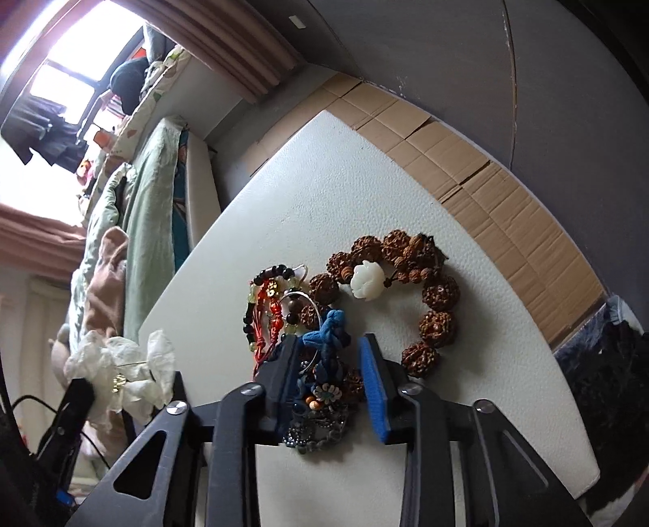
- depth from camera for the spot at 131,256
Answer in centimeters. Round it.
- Relative to the camera, the spot at 131,256 sits at a depth of 46 centimeters.
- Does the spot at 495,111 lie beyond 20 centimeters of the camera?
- Yes
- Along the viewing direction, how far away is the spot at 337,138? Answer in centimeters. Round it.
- From the lens, the spot at 337,138 is about 18 centimeters away.
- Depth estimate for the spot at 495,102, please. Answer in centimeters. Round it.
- Along the camera's viewing axis, the spot at 495,102 is 33 centimeters out.
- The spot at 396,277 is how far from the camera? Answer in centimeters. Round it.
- The spot at 396,277 has a depth from the camera of 12 centimeters.
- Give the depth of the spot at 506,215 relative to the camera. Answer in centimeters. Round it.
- Relative to the camera, the spot at 506,215 sits at a depth of 46 centimeters.
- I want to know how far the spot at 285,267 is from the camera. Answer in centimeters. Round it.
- The depth of the spot at 285,267 is 17 centimeters.
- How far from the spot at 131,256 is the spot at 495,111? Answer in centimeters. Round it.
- From the spot at 495,111 to the spot at 131,256 it is 89 centimeters.
